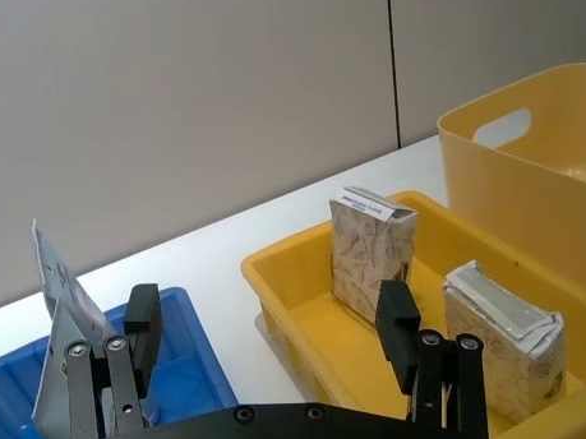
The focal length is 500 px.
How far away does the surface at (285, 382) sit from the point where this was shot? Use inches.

16.0 inches.

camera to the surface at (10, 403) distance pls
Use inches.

15.3 inches.

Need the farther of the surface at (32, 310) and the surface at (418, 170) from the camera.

The surface at (418, 170).

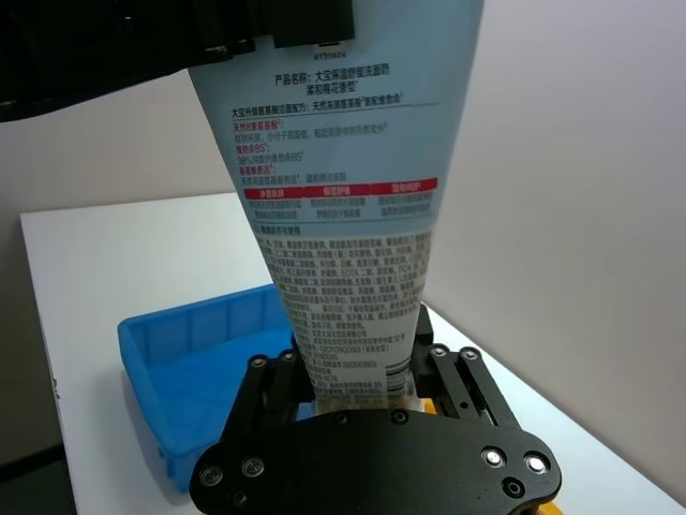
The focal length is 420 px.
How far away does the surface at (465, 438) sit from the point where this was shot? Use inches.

4.5 inches.

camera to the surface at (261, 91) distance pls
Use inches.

3.1 inches.

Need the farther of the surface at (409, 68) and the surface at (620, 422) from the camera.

The surface at (620, 422).

